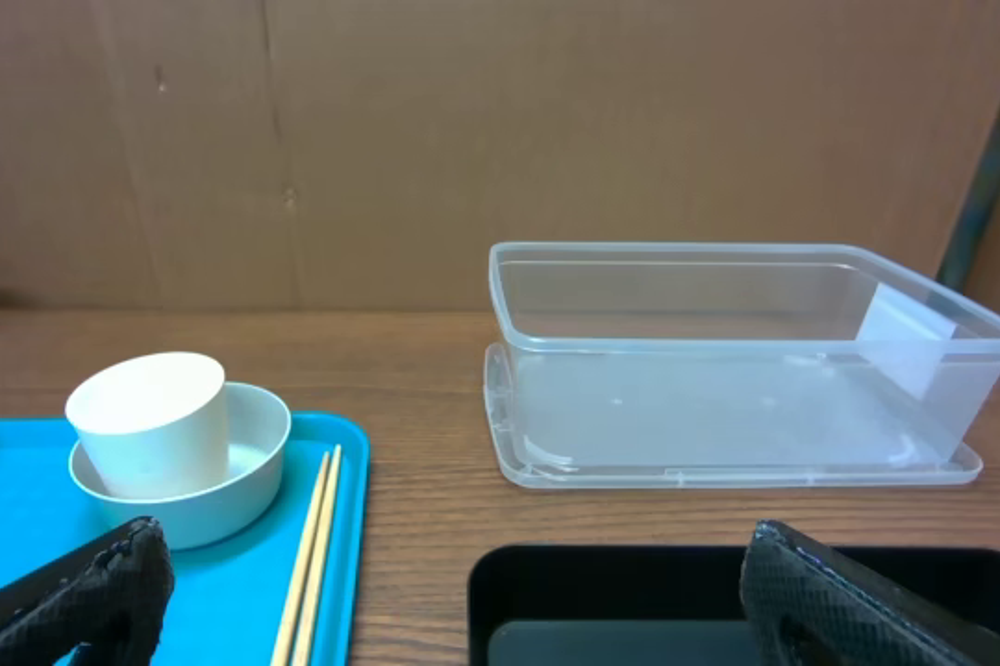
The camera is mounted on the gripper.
Does the small white bowl at (x=206, y=515) have to be pushed rightward to align with the gripper, assuming the gripper remains in place? Yes.
Hey, the gripper's getting a bit close to the white cup — which way should it scoot sideways to line up? left
Tell me whether the white cup needs to go down or up in the image to reach the small white bowl at (x=206, y=515). down
